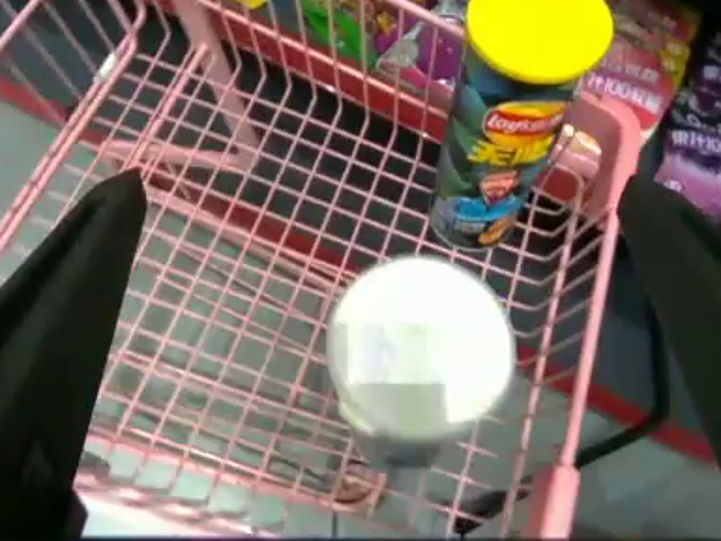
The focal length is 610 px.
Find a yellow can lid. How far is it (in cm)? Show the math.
Pixel: (538, 14)
Opposite edges: (467, 25), (611, 25)
Apparent size = 611 - 467 = 144 px
Real size ≈ 6.8 cm
Distance from the camera = focal length × real size / apparent size = 610 × 6.8 / 144 = 28.8 cm
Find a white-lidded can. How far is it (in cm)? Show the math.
Pixel: (422, 343)
Opposite edges: (343, 415), (488, 287)
Apparent size = √((488 - 343)² + (415 - 287)²) = 193 px
Real size ≈ 7.1 cm
Distance from the camera = focal length × real size / apparent size = 610 × 7.1 / 193 = 22.4 cm
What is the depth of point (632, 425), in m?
0.99
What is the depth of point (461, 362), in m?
0.22
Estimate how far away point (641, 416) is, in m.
0.97
